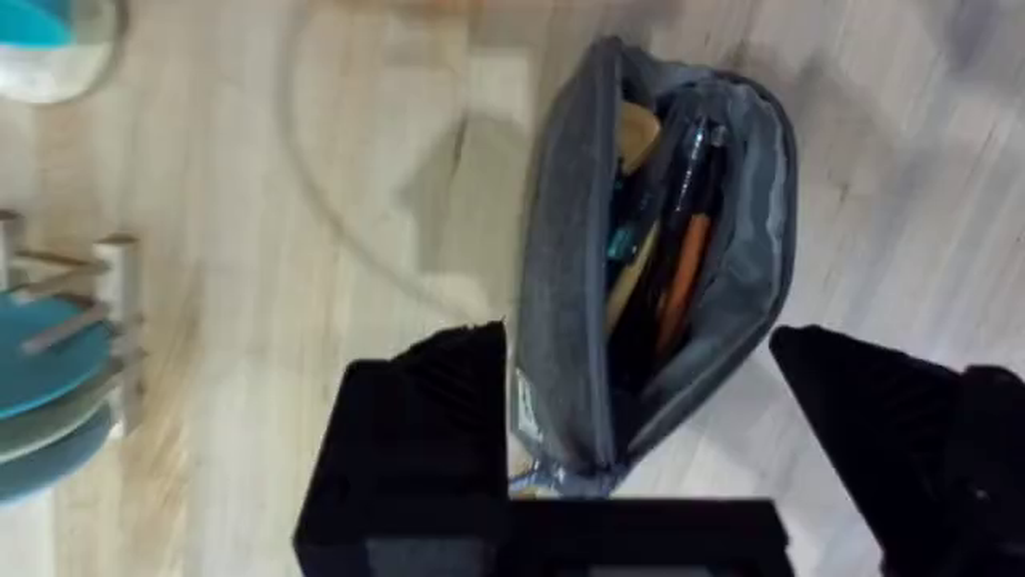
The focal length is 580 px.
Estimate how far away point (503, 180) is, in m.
0.320
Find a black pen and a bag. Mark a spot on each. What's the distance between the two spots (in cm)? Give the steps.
Black pen: at (686, 177), depth ≈ 27.8 cm
Bag: at (570, 289), depth ≈ 25.8 cm
Gap in the image plane ≈ 7.8 cm
Depth gap = 27.8 − 25.8 = 2.0 cm
Total distance = √(gap in the image plane² + depth gap²) = √(7.8² + 2.0²) = 8.1 cm
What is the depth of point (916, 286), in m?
0.332
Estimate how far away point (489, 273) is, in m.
0.337
